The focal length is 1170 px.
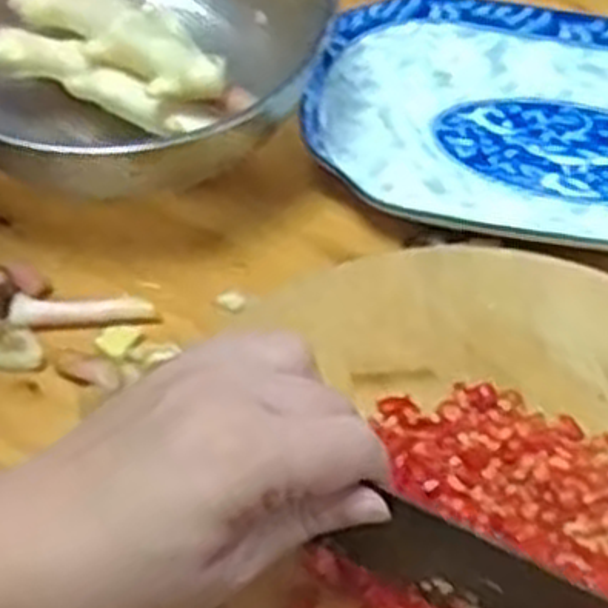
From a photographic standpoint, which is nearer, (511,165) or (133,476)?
(133,476)

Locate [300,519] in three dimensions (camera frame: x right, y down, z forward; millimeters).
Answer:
(-1, 73, 399)

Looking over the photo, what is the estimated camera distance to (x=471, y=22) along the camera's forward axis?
65.6cm

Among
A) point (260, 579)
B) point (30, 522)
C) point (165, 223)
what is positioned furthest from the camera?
point (165, 223)

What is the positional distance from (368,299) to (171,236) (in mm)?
109

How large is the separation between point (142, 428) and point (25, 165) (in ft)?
0.669

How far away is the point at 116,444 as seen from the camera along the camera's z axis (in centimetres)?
39.2

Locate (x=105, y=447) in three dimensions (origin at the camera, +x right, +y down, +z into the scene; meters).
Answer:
(-0.065, 0.047, 0.392)

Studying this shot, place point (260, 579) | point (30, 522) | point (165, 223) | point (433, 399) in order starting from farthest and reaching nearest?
point (165, 223)
point (433, 399)
point (260, 579)
point (30, 522)

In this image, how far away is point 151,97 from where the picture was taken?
22.19 inches

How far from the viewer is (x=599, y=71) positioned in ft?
2.136

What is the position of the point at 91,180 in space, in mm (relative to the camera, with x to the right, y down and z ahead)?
(-98, -57, 551)

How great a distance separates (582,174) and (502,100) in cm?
6.3

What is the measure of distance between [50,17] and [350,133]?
16.2cm

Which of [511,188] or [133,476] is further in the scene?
[511,188]

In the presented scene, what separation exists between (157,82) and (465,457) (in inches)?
8.91

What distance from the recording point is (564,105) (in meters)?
0.639

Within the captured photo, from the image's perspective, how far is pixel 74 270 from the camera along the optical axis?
587 millimetres

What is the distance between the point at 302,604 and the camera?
470 millimetres

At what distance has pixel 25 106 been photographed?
626 millimetres

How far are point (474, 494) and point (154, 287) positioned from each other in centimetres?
18.8

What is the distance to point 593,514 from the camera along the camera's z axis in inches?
19.30

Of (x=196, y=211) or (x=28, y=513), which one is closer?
(x=28, y=513)
